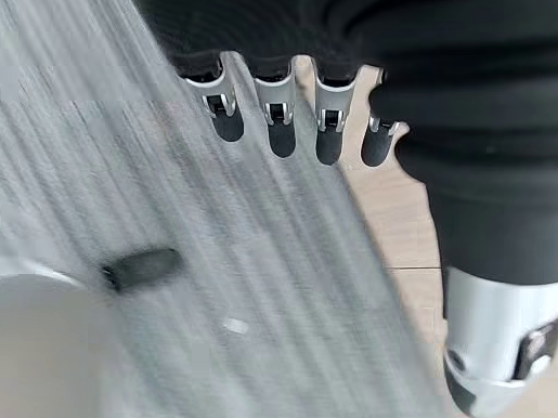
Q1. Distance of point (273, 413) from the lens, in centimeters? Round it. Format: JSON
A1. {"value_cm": 60}

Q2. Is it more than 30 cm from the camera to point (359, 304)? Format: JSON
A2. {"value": true}

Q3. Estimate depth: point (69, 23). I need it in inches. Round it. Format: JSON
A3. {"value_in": 25}

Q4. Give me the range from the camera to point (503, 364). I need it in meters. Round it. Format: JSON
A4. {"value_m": 0.06}

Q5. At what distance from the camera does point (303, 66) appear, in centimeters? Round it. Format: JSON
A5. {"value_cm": 66}

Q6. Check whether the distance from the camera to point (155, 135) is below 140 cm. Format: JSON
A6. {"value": true}

